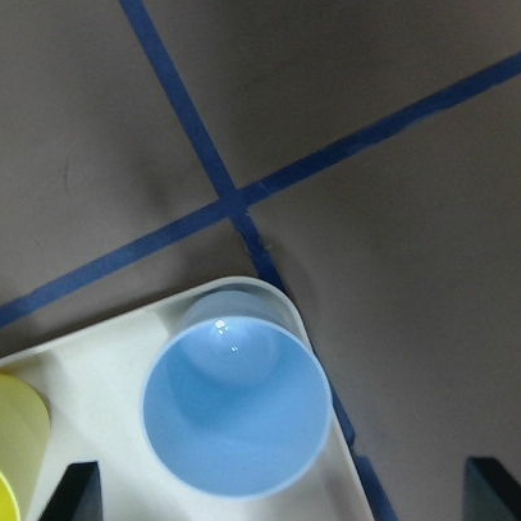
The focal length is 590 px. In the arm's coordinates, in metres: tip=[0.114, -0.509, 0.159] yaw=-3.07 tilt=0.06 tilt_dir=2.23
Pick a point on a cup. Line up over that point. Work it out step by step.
Cup: pixel (233, 410)
Going straight down, the gripper lands at: (248, 322)
Gap right in the image: about -0.009 m
Gap up in the image: about -0.041 m
Image right, in the arm's axes = (cos(yaw), sin(yaw)) = (cos(-3.07), sin(-3.07)) = (-0.997, -0.072)
Image up, in the arm's axes = (-sin(yaw), cos(yaw)) = (0.072, -0.997)
Move = gap right * image right + gap up * image up = -0.009 * (-0.997, -0.072) + (-0.041) * (0.072, -0.997) = (0.006, 0.042) m
Goal = tip + move = (0.114, -0.509) + (0.006, 0.042) = (0.120, -0.467) m
Length of the move = sqrt(0.006^2 + 0.042^2) = 0.042 m
Already lined up (within 0.02 m)? 0.042 >= 0.02, so no
